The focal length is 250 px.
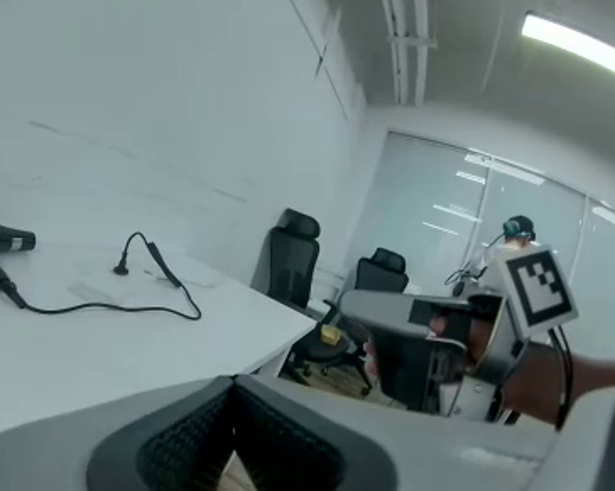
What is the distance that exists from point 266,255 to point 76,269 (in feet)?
4.182

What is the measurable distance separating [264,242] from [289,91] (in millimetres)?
908

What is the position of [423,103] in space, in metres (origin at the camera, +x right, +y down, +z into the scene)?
(1.336, -1.541, 2.649)

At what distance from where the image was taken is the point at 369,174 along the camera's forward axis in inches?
108.94

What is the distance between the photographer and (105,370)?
0.239 m

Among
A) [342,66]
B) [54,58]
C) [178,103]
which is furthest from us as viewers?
[342,66]

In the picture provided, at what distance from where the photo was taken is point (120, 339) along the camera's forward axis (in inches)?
12.16

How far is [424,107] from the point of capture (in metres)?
2.643

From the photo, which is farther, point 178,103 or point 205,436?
point 178,103

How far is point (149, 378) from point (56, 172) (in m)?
0.592

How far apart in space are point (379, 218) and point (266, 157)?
5.674ft

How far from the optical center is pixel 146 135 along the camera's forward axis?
657mm

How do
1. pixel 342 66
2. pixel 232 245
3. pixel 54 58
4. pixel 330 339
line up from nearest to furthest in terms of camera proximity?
1. pixel 54 58
2. pixel 232 245
3. pixel 330 339
4. pixel 342 66

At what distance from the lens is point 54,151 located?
0.417 m

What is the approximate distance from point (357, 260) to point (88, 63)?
266.0 cm

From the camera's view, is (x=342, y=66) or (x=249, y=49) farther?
(x=342, y=66)

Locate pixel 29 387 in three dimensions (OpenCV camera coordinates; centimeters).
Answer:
(-28.4, 15.7, 14.6)

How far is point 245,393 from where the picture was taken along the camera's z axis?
0.089m

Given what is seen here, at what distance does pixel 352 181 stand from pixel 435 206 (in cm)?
89.3

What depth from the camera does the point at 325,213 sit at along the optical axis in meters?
2.488

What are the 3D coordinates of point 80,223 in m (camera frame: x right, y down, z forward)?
(-0.633, -0.069, 0.537)

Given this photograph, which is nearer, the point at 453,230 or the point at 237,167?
the point at 237,167

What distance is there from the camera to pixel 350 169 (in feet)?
9.228
